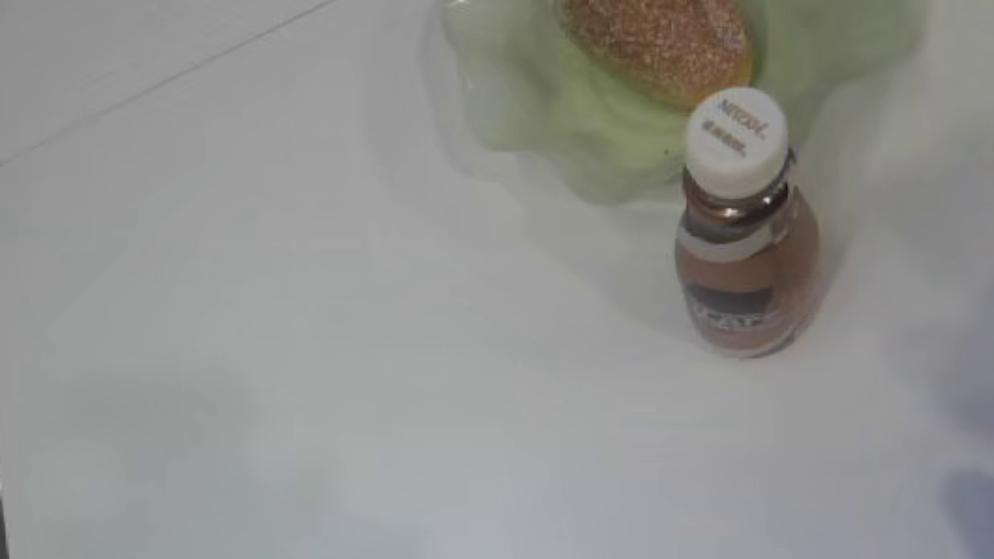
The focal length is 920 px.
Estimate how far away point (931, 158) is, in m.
0.434
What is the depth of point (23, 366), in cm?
57.2
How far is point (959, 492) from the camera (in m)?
0.398
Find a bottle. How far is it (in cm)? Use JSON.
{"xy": [747, 252], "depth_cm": 33.6}
